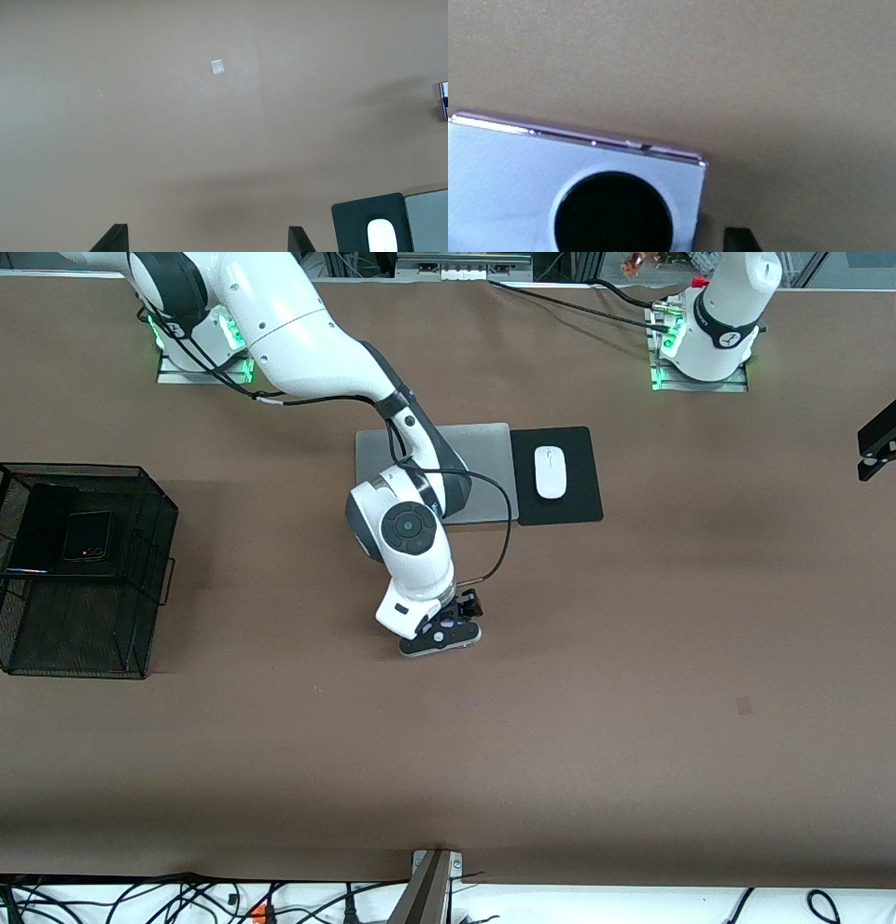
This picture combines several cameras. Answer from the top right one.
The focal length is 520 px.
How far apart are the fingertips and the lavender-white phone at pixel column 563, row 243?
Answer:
roughly 0.023 meters
